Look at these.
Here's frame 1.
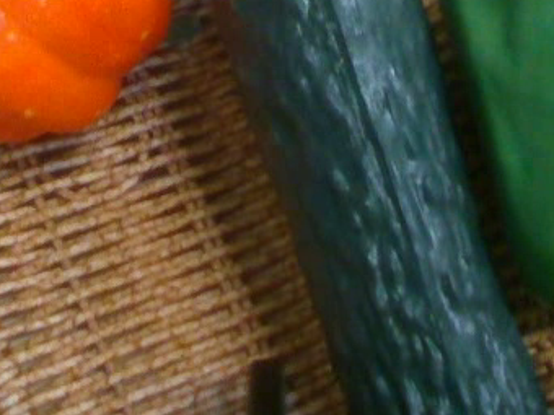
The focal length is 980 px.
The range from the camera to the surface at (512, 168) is 18 cm.
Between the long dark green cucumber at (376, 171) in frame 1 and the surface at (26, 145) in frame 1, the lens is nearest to the long dark green cucumber at (376, 171) in frame 1.
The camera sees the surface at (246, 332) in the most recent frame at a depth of 22 cm.
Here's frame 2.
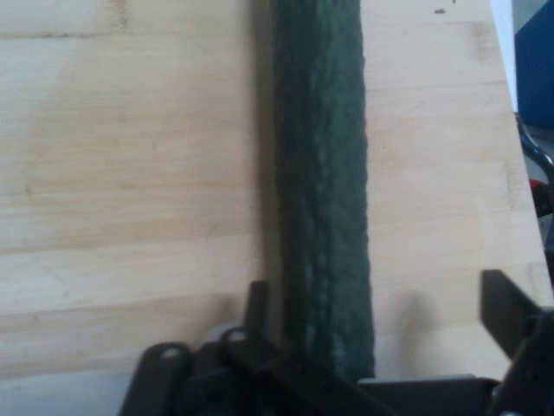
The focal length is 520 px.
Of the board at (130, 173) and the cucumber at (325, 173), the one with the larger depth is the board.
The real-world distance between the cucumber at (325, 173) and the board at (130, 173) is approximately 8 cm.
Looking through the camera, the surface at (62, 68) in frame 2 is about 23 cm away.
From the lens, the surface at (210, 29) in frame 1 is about 24 cm away.
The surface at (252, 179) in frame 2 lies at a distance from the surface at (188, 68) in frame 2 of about 6 cm.
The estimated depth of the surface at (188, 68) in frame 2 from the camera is 23 cm.
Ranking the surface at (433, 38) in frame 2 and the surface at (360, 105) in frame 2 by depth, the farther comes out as the surface at (433, 38) in frame 2.
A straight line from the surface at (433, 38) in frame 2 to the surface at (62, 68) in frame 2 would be 17 cm long.
